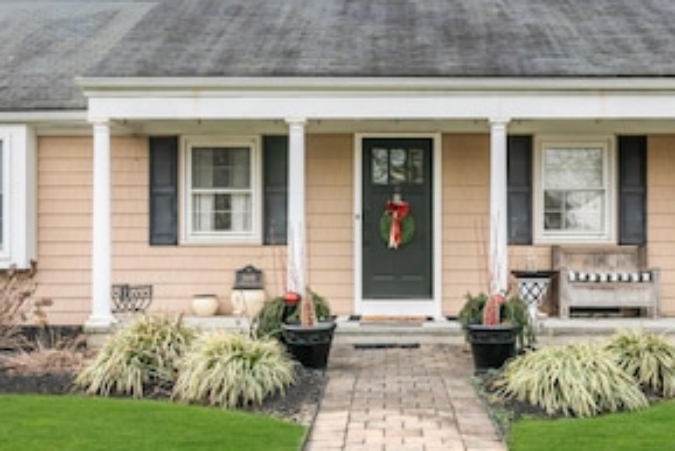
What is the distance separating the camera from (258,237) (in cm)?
1097

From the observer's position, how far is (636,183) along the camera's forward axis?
34.9 feet

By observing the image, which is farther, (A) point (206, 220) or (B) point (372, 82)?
(A) point (206, 220)

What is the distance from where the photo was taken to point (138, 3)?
1439 centimetres

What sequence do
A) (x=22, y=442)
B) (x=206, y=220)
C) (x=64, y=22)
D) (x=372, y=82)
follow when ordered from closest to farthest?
1. (x=22, y=442)
2. (x=372, y=82)
3. (x=206, y=220)
4. (x=64, y=22)

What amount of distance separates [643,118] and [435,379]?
13.1ft

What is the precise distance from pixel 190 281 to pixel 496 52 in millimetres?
4905

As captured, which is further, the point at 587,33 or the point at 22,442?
the point at 587,33

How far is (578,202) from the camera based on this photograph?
10.8m

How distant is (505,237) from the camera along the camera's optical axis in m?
9.95

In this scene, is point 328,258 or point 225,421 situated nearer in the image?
point 225,421

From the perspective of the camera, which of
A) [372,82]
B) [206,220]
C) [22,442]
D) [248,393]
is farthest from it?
[206,220]

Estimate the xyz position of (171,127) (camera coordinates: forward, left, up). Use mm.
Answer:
(10912, 2124, 1263)

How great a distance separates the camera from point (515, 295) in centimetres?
885

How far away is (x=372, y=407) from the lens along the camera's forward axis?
6.80 meters

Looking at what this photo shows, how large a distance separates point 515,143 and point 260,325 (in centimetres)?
434

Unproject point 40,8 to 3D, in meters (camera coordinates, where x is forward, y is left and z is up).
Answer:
(14.26, 4.91, 3.61)

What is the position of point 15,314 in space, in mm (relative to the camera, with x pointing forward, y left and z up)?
(9185, 3469, -967)

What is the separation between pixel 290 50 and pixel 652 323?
538 cm

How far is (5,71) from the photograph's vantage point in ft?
38.9

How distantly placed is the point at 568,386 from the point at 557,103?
3804 mm

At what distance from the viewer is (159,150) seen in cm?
1105

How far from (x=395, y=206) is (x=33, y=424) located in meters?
5.60
